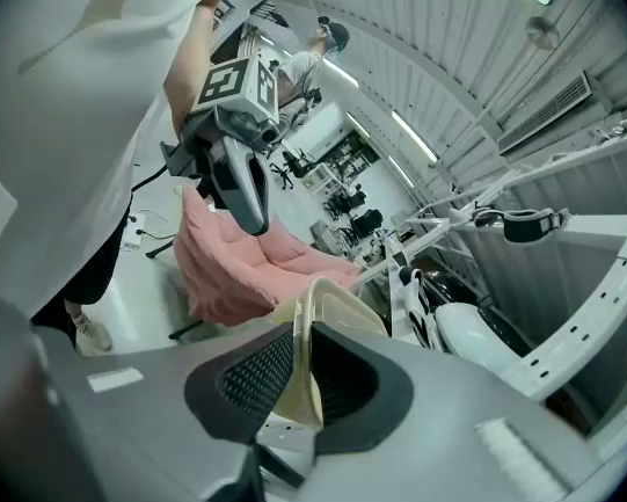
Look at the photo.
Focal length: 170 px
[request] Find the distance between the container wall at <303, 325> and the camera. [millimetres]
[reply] approximately 115 millimetres
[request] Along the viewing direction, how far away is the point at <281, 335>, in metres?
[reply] approximately 0.096 metres
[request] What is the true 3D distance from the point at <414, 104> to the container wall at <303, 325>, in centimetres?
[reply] approximately 363.5 centimetres
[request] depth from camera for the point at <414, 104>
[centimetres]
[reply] approximately 214.4 centimetres
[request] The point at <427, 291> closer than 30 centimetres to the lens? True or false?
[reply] false
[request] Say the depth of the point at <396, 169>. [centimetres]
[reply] approximately 398.5 centimetres
